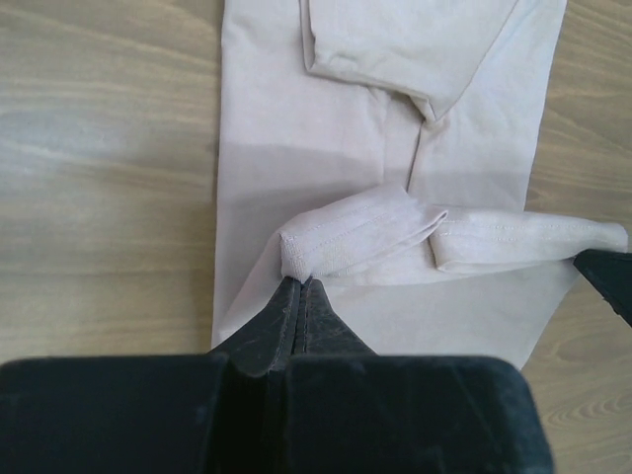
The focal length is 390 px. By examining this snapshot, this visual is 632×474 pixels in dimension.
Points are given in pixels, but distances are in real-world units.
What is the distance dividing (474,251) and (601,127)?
0.223 metres

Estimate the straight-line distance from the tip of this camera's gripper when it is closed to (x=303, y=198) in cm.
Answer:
8.8

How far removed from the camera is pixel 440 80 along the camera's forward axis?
232 mm

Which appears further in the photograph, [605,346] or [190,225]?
[605,346]

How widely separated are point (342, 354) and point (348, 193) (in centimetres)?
17.0

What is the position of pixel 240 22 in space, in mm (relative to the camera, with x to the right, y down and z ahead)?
(-40, -114, 198)

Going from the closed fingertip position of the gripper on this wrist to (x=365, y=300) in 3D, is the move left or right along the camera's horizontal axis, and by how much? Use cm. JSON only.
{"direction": "right", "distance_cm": 3.4}

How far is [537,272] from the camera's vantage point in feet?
0.818

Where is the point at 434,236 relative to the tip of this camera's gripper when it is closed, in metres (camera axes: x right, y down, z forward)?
(0.067, -0.019, 0.055)

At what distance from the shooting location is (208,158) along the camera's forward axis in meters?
0.203

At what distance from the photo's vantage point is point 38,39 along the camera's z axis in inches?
6.59

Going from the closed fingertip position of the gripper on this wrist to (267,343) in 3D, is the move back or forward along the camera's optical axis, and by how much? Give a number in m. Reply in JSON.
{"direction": "back", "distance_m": 0.066}

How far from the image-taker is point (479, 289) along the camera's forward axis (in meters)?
0.260

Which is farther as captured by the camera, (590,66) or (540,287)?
(590,66)

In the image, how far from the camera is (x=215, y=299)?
8.48 inches

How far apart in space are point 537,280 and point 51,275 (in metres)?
0.283

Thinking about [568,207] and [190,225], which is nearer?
[190,225]

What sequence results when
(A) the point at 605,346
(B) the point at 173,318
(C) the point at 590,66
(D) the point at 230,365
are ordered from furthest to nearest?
1. (A) the point at 605,346
2. (C) the point at 590,66
3. (B) the point at 173,318
4. (D) the point at 230,365

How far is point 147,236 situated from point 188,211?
2.4cm

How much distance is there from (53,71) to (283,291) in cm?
14.9

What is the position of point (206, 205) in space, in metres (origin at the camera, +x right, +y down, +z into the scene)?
(-0.060, -0.020, 0.207)

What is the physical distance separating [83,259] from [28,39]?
9.9 centimetres

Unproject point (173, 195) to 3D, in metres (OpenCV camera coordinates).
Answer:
(-0.075, -0.025, 0.199)

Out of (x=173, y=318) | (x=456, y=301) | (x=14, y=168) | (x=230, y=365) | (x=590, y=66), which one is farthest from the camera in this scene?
(x=590, y=66)

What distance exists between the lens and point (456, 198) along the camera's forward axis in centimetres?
27.1

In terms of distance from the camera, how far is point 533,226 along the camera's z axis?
214 mm

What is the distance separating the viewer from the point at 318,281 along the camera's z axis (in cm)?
13.5
